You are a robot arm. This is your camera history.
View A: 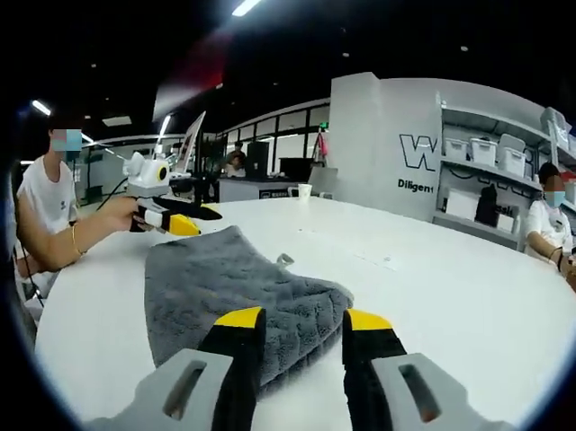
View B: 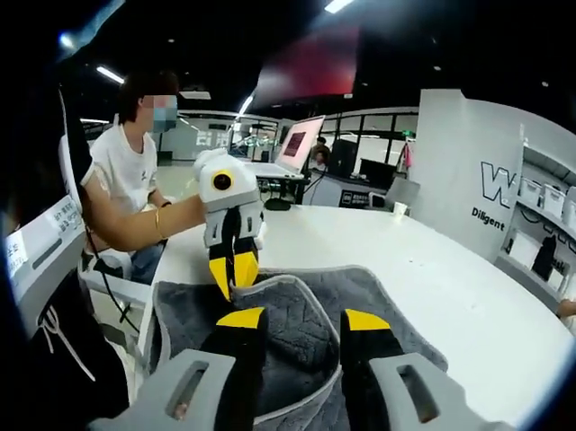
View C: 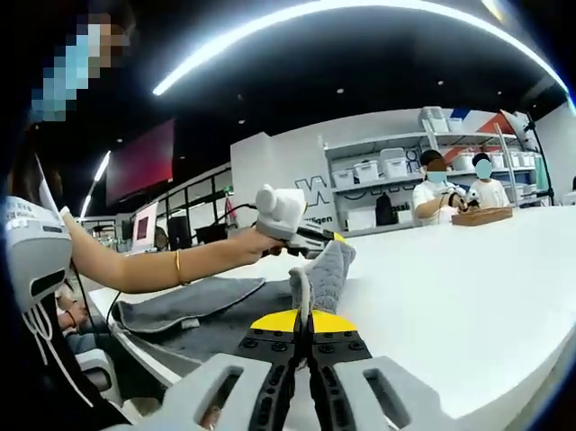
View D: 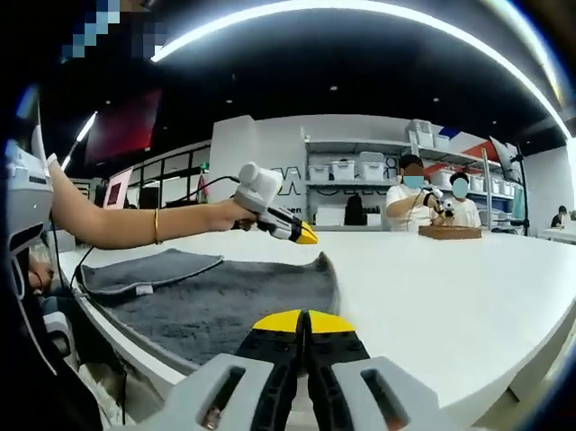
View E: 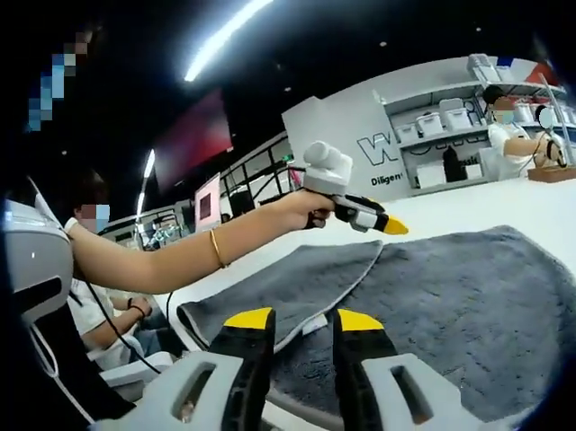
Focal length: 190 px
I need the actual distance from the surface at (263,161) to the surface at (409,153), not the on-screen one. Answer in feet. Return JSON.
{"value_ft": 11.0}
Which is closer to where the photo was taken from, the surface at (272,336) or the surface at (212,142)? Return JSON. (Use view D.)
{"value": "surface at (272,336)"}
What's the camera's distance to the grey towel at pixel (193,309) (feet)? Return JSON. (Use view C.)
{"value_ft": 0.9}
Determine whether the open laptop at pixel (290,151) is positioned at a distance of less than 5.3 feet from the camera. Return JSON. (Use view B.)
{"value": true}
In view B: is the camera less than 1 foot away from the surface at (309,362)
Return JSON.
{"value": true}
